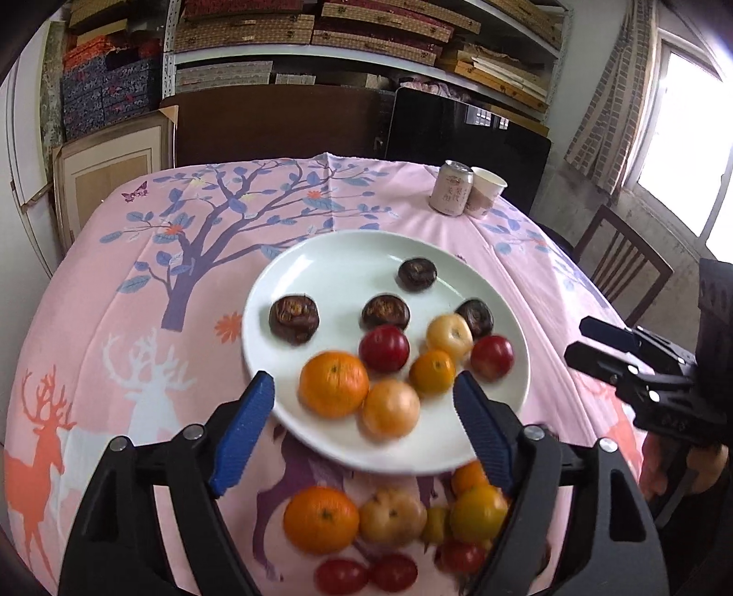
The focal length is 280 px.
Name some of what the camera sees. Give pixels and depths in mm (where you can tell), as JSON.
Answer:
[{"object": "white plate", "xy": [320, 261], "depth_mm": 291}, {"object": "paper cup", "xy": [487, 198], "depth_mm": 466}, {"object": "wooden chair", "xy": [621, 270]}, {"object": "drink can", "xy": [450, 194], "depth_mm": 458}, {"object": "pale yellow fruit", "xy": [448, 332], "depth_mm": 232}]

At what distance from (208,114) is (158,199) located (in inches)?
28.77

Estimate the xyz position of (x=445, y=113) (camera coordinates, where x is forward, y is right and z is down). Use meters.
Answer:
(0.991, 0.339, -0.787)

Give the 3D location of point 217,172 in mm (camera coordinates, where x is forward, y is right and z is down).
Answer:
(453, -286, -242)

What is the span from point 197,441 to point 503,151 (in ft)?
5.060

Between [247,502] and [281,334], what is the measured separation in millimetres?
136

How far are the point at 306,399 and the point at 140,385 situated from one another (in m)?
0.147

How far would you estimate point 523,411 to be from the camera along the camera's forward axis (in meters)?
0.228

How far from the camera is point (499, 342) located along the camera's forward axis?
0.225 meters

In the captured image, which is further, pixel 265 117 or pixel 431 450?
pixel 265 117

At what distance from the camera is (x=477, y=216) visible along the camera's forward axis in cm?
49.8

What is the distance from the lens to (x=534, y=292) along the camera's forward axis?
0.359 metres

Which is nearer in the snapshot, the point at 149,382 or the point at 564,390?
the point at 149,382

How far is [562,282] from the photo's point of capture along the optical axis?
386mm

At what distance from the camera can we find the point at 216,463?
6.0 cm

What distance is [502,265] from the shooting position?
39.8 centimetres

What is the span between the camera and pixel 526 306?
337 millimetres

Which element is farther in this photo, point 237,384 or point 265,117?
point 265,117
